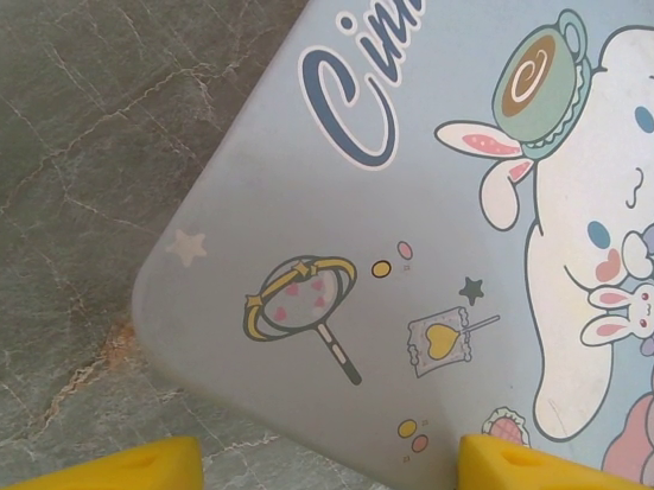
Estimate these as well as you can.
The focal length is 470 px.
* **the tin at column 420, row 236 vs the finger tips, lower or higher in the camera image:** higher
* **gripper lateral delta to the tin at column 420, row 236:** 1.8cm to the right
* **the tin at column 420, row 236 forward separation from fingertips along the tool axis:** 1.6cm
